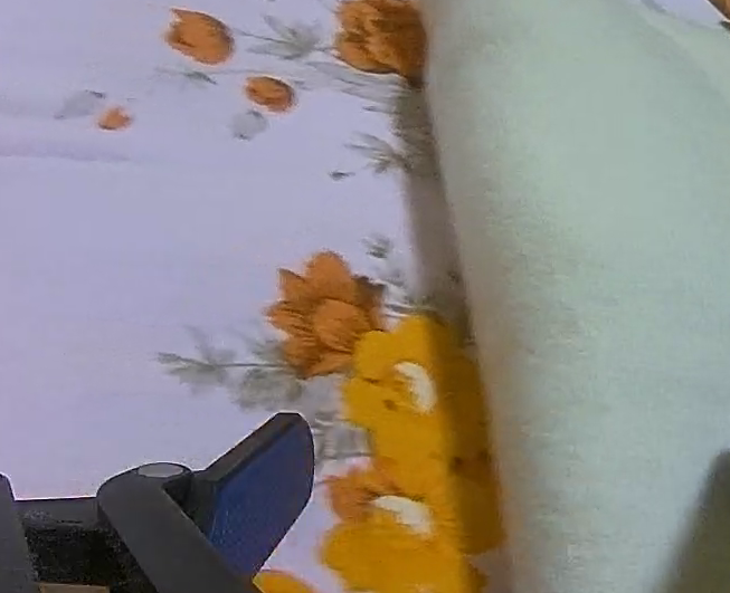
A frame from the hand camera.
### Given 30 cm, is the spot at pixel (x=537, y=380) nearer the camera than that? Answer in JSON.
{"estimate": true}

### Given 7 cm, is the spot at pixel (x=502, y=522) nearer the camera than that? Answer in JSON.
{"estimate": false}

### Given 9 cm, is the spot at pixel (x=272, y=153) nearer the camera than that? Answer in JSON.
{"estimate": false}

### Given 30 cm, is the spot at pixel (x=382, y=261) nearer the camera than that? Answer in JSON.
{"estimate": true}

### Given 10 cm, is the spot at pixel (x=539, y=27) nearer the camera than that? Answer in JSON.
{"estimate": false}

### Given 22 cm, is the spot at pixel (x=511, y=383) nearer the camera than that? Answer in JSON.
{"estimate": true}

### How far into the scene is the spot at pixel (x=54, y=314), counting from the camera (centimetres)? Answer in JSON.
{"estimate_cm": 16.9}

